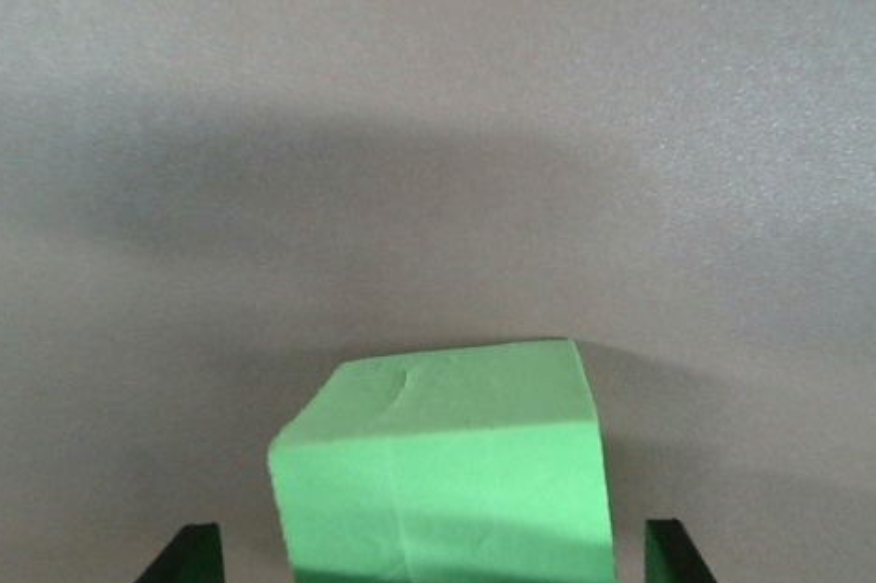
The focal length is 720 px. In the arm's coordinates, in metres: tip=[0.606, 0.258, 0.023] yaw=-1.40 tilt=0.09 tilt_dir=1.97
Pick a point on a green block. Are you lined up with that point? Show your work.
Green block: pixel (438, 481)
Going straight down, the gripper lands at: (436, 531)
Error right in the image ≈ 0.007 m
Error up in the image ≈ 0.027 m
Image right, in the arm's axes = (cos(yaw), sin(yaw)) = (cos(-1.40), sin(-1.40)) = (0.170, -0.985)
Image up, in the arm's axes = (-sin(yaw), cos(yaw)) = (0.985, 0.170)
Move = error right × image right + error up × image up = 0.007 × (0.170, -0.985) + 0.027 × (0.985, 0.170) = (0.028, -0.002) m
Goal = tip + move = (0.606, 0.258) + (0.028, -0.002) = (0.634, 0.256) m
Distance to move = √(0.028² + (-0.002)²) = 0.028 m
Lined up (within 0.02 m)? 0.028 ≥ 0.02, so no
